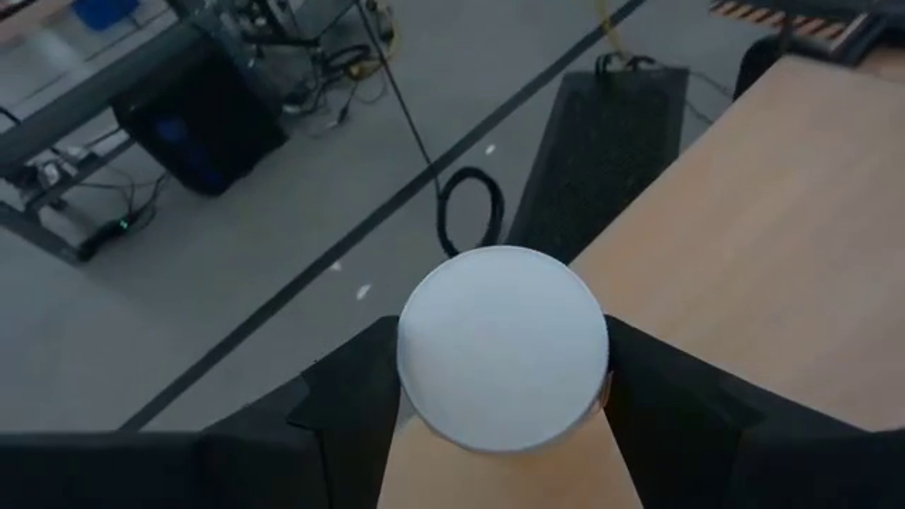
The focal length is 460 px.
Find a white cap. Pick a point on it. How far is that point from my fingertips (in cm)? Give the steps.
Where the fingertips would meet: at (498, 338), depth ≈ 11.0 cm
White cap: at (504, 341), depth ≈ 9.2 cm
Forward = object depth - fingertip depth = 9.2 - 11.0 = -1.8 cm
Right of the fingertips ≈ -0.1 cm
Down from the fingertips ≈ -0.2 cm
Straight-line distance = √(forward² + right² + down²) = √((-1.8)² + (-0.1)² + (-0.2)²) = 1.8 cm
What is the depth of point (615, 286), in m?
0.192
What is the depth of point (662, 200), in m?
0.210
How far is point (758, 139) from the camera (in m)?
0.213
